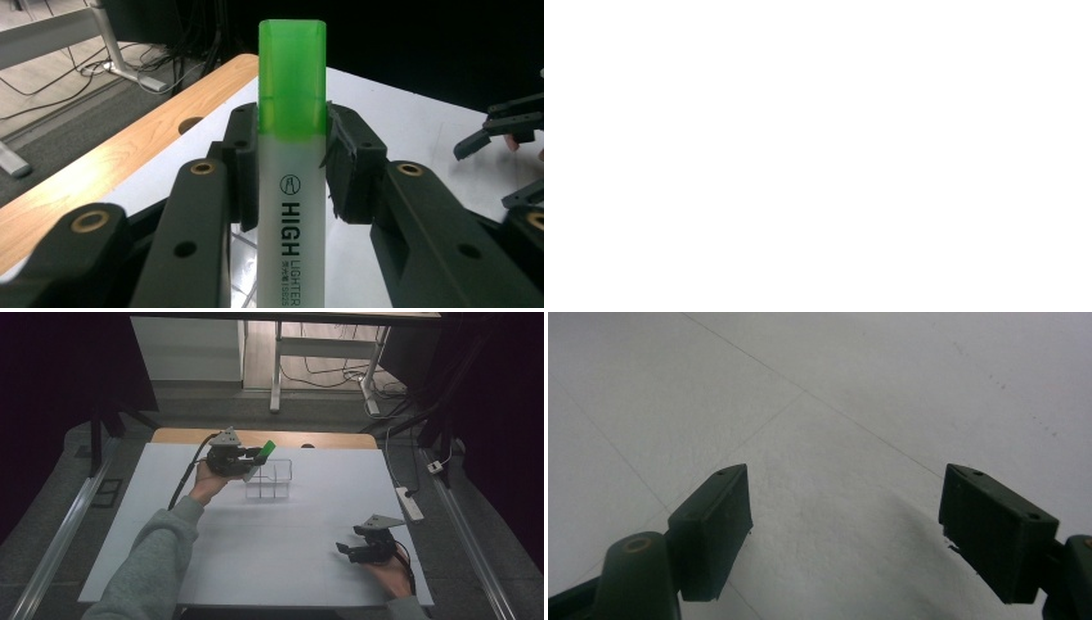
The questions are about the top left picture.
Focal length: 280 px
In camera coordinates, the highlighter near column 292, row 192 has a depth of 10.1 cm.
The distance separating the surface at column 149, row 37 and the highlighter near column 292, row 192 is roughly 182.8 cm.
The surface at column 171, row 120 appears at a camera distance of 42.8 cm.
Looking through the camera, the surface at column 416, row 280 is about 6.1 cm away.
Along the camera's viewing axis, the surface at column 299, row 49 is 9.8 cm out.
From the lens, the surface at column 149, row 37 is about 162.6 cm away.
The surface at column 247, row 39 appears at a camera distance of 134.7 cm.
